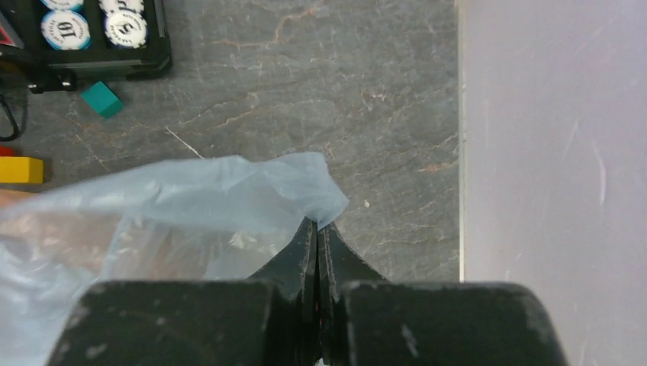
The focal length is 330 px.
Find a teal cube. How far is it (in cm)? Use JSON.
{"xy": [100, 98], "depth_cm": 33.6}
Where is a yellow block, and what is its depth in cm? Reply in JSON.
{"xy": [20, 169], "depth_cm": 31.4}
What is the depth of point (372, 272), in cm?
8.4
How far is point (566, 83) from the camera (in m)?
0.380
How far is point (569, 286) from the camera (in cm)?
36.9
